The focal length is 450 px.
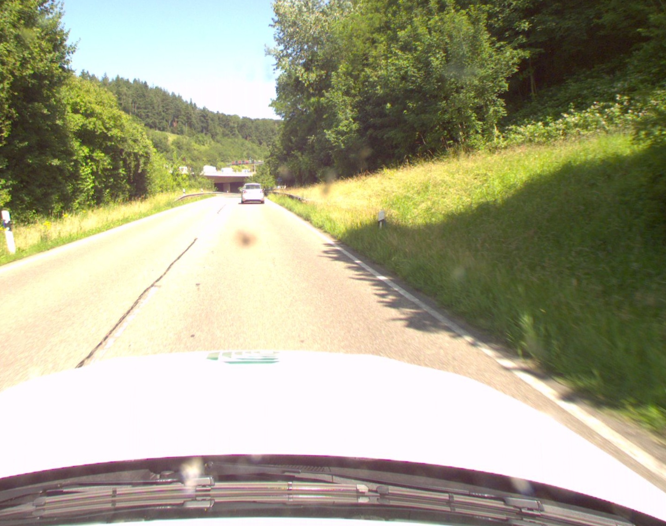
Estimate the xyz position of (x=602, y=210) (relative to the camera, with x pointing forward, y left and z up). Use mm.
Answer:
(8367, -4217, 929)

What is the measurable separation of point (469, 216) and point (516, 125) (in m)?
15.1

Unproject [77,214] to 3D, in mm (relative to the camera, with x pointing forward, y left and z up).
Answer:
(17045, 10619, 1797)

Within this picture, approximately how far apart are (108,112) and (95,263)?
45.1 ft

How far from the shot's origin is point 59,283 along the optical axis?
659 centimetres

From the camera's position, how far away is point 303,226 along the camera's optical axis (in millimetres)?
15660

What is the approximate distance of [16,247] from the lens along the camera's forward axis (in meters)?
8.72

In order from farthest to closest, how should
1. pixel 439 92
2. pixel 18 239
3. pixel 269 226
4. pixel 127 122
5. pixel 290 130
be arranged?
pixel 290 130 → pixel 439 92 → pixel 127 122 → pixel 269 226 → pixel 18 239

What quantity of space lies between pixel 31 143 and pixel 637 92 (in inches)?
582

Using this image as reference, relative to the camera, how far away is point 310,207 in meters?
18.2

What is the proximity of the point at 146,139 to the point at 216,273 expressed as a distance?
1922 cm

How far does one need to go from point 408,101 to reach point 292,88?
84.0 feet

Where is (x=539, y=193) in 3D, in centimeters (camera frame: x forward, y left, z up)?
(997, -396, 143)

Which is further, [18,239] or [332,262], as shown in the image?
[18,239]

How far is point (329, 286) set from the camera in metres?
6.86

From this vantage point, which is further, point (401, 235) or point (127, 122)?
point (127, 122)

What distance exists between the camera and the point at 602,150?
11817 millimetres

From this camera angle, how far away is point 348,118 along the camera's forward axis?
119ft

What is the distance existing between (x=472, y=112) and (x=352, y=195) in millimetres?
8431

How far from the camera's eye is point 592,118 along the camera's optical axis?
2084 centimetres

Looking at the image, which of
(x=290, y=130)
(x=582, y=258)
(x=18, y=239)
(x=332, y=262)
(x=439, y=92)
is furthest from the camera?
(x=290, y=130)

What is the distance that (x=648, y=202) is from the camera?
7.83 m

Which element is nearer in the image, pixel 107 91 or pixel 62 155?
pixel 62 155
